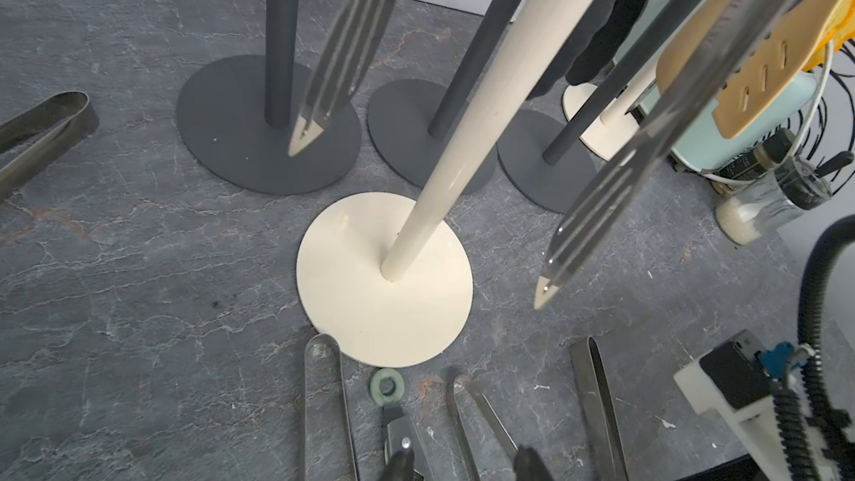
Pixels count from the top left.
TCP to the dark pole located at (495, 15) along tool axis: 27.5 cm
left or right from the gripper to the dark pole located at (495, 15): Right
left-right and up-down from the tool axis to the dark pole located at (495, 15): Right: 2.5 cm; up: 9.4 cm
